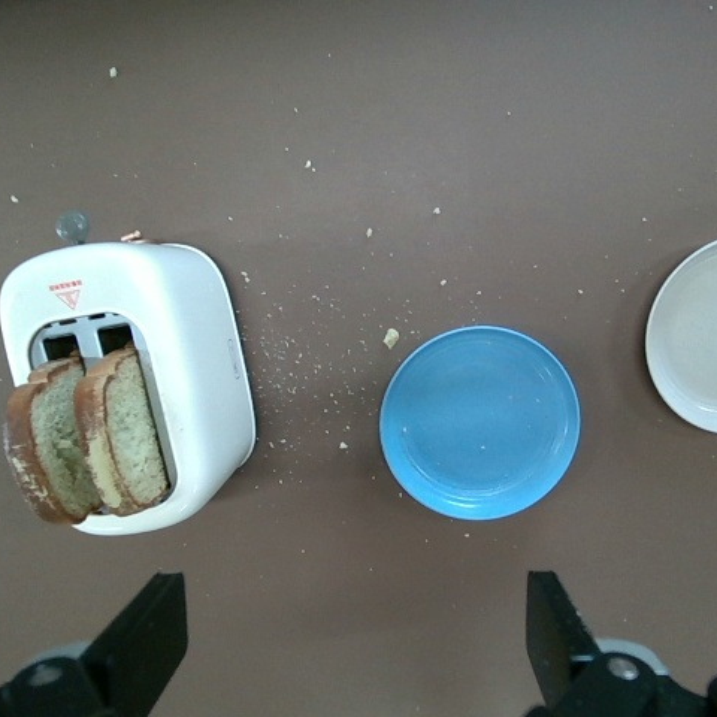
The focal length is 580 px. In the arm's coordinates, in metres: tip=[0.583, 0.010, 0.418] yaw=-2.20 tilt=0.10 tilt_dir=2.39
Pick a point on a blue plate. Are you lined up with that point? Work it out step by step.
Blue plate: at (481, 407)
Going straight down, the gripper lands at: (389, 347)
Gap right in the image ≈ 0.092 m
Gap up in the image ≈ -0.062 m
Image right, in the arm's axes = (cos(yaw), sin(yaw)) = (cos(-2.20), sin(-2.20)) = (-0.589, -0.808)
Image up, in the arm's axes = (-sin(yaw), cos(yaw)) = (0.808, -0.589)
Move = gap right × image right + gap up × image up = 0.092 × (-0.589, -0.808) + (-0.062) × (0.808, -0.589) = (-0.104, -0.038) m
Target = tip + move = (0.583, 0.010) + (-0.104, -0.038) = (0.479, -0.028) m
Distance to move = √((-0.104)² + (-0.038)²) = 0.111 m
Lined up (within 0.02 m)? 0.111 ≥ 0.02, so no
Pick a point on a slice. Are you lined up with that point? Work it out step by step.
Slice: at (112, 410)
Going straight down, the gripper lands at: (389, 347)
Gap right in the image ≈ -0.177 m
Gap up in the image ≈ -0.004 m
Image right, in the arm's axes = (cos(yaw), sin(yaw)) = (cos(-2.20), sin(-2.20)) = (-0.589, -0.808)
Image up, in the arm's axes = (-sin(yaw), cos(yaw)) = (0.808, -0.589)
Move = gap right × image right + gap up × image up = -0.177 × (-0.589, -0.808) + (-0.004) × (0.808, -0.589) = (0.101, 0.145) m
Target = tip + move = (0.583, 0.010) + (0.101, 0.145) = (0.684, 0.155) m
Distance to move = √(0.101² + 0.145²) = 0.177 m
Lined up (within 0.02 m)? 0.177 ≥ 0.02, so no
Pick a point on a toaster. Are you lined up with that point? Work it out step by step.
Toaster: at (93, 299)
Going straight down, the gripper lands at: (389, 347)
Gap right in the image ≈ -0.209 m
Gap up in the image ≈ 0.065 m
Image right, in the arm's axes = (cos(yaw), sin(yaw)) = (cos(-2.20), sin(-2.20)) = (-0.589, -0.808)
Image up, in the arm's axes = (-sin(yaw), cos(yaw)) = (0.808, -0.589)
Move = gap right × image right + gap up × image up = -0.209 × (-0.589, -0.808) + 0.065 × (0.808, -0.589) = (0.176, 0.131) m
Target = tip + move = (0.583, 0.010) + (0.176, 0.131) = (0.759, 0.141) m
Distance to move = √(0.176² + 0.131²) = 0.219 m
Lined up (within 0.02 m)? 0.219 ≥ 0.02, so no
